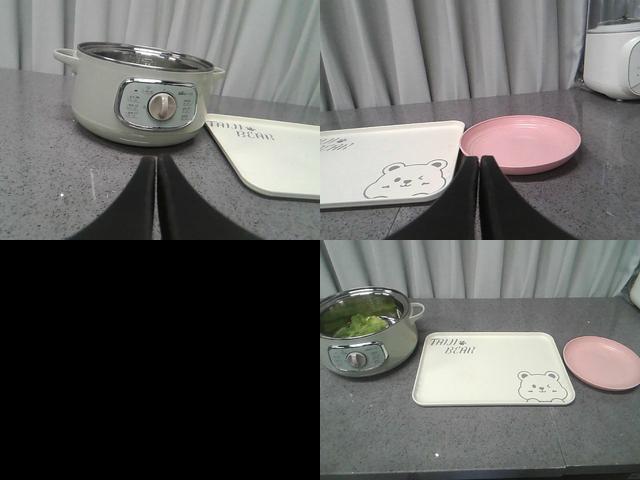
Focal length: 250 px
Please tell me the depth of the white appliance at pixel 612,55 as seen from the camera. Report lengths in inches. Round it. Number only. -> 23
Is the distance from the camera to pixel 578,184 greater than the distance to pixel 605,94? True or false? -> false
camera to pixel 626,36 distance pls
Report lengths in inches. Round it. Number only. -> 22
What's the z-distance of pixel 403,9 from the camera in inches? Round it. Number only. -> 28
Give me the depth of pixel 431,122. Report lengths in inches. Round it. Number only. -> 22
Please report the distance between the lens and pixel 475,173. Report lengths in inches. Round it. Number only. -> 4
